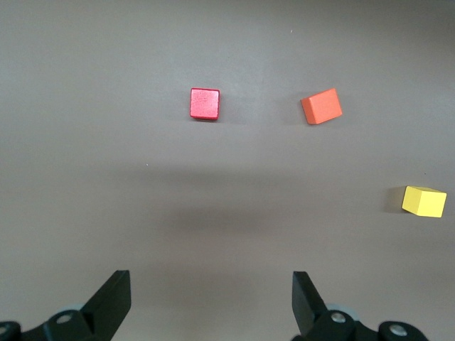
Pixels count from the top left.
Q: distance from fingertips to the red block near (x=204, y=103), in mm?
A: About 359 mm.
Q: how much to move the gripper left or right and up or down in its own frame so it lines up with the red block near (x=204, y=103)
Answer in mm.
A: Left: 34 mm / up: 155 mm.
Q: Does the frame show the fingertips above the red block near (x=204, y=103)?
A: No.
